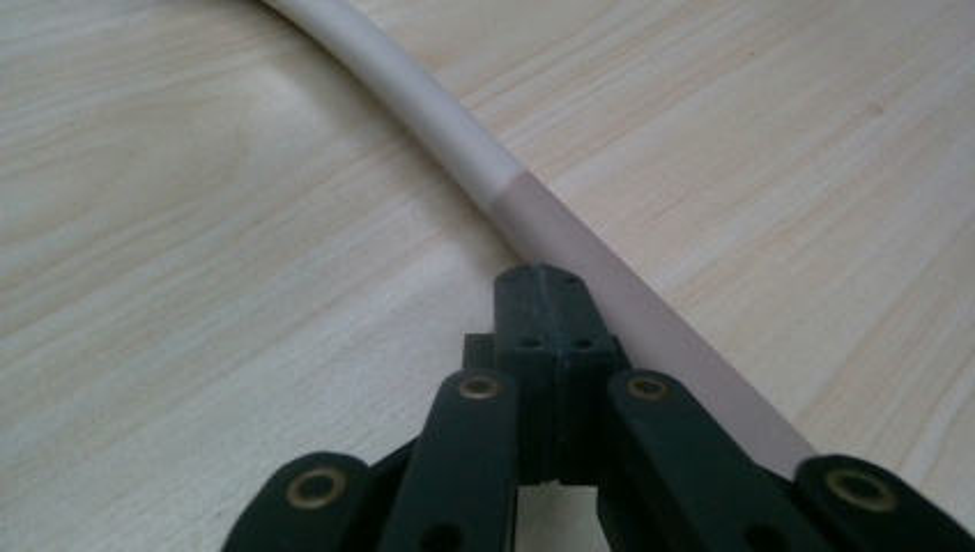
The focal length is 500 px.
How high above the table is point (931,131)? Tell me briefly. It's 0.000m up.
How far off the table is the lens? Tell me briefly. It's 0.109m up.
